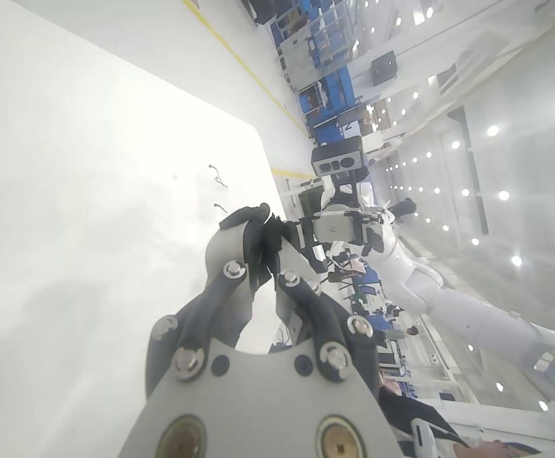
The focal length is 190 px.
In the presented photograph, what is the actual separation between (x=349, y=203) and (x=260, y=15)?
15.740 feet

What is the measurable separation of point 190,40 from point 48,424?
2.301 m

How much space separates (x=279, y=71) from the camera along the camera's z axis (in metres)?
4.570

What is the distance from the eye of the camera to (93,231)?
8.15 inches

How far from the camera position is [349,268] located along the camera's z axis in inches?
127.66

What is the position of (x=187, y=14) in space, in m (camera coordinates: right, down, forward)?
(-0.681, -1.831, 1.657)

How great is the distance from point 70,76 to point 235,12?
387.1 centimetres

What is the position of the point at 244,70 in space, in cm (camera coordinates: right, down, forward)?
(-29.9, -208.1, 256.0)

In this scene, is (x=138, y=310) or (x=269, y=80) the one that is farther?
(x=269, y=80)

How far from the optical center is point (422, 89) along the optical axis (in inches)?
258.78

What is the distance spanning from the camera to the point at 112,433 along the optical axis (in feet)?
0.590

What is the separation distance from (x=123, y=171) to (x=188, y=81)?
64.71 inches

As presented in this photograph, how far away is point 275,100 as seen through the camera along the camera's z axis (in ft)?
12.031

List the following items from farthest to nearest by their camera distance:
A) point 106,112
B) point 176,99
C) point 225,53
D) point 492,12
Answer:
point 492,12, point 225,53, point 176,99, point 106,112

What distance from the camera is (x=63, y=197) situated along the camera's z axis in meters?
0.193

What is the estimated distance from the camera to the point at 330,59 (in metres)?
5.077

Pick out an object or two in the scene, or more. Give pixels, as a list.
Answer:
- small black zip tie (216, 205)
